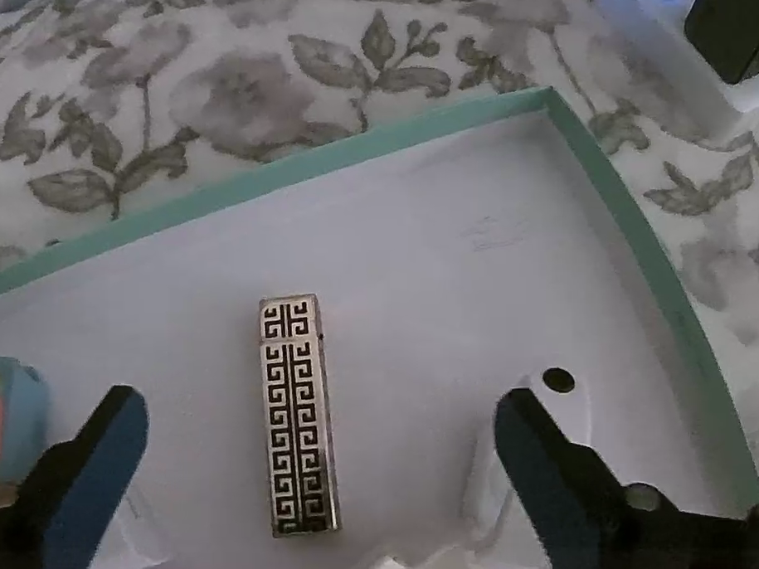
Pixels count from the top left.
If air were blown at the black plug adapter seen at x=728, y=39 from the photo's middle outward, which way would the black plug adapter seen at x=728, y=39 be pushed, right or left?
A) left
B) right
B)
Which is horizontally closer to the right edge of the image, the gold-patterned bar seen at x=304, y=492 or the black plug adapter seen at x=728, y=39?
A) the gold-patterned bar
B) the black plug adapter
B)
